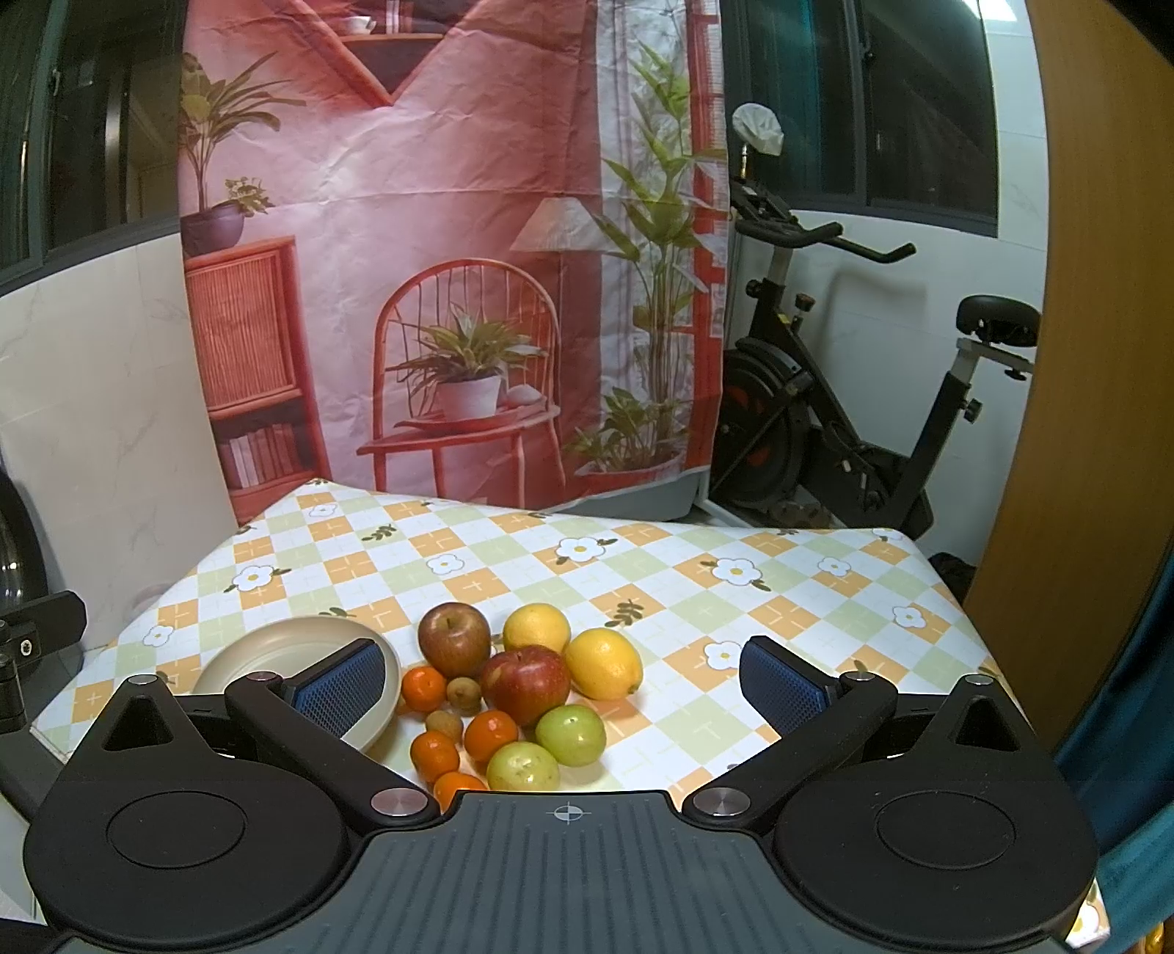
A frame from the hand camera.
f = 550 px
**Question:** If the exercise bike at (789,435) were turned to face away from the big yellow lemon at (605,664), which way would it face in the image, left or right?
[1] left [2] right
**Answer:** [2] right

**Question:** Suppose the robot spins its wrist half a turn around the camera's viewing axis. Would the exercise bike at (789,435) then appear left or right of the big yellow lemon at (605,664)?
[1] right [2] left
**Answer:** [2] left

**Question:** If an object at the centre and the plate at (283,647) were listed from left to right, would the plate at (283,647) be listed before or after the centre object?
[1] before [2] after
**Answer:** [1] before

